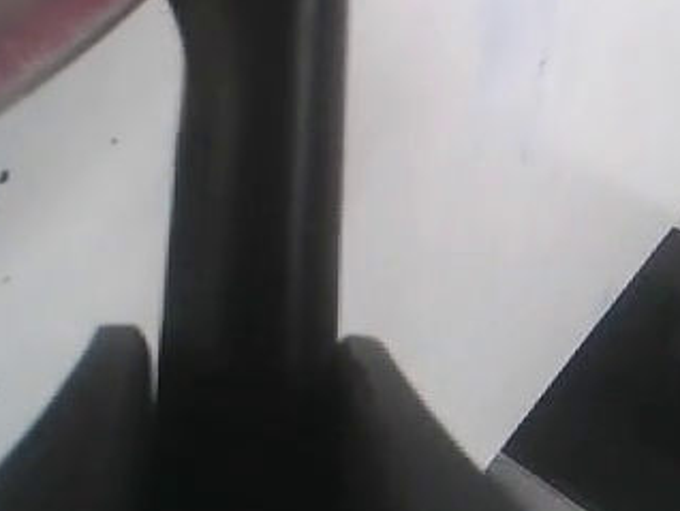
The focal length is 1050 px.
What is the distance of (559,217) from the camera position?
1.350 feet

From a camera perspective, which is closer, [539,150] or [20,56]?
[20,56]

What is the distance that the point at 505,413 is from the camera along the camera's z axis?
0.47m

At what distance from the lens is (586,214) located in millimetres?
437

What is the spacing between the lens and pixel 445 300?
1.163 feet

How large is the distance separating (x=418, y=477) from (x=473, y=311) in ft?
0.96

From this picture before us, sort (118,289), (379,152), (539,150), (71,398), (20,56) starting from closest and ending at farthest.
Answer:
(71,398) → (20,56) → (118,289) → (379,152) → (539,150)

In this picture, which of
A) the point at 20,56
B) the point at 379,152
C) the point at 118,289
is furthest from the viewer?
the point at 379,152

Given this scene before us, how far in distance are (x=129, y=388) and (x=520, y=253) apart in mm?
304

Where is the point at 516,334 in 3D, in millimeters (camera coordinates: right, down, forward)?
(70, 31, 430)

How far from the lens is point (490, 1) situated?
287 mm

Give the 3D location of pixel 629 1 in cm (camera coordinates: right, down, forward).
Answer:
(10.0, -8.9, 37.2)

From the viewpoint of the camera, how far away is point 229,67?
0.10 meters

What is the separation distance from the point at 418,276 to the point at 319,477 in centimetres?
22.2

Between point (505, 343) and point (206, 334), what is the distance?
33.1 centimetres

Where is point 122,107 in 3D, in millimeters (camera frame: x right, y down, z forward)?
(-39, -27, 188)

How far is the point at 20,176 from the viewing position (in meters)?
0.17

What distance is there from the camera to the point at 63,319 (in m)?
0.20

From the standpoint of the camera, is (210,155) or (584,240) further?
(584,240)

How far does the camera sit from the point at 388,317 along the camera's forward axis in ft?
1.06

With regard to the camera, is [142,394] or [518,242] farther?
[518,242]

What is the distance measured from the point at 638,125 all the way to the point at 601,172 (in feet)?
0.10

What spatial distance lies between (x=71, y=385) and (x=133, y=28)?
0.10m
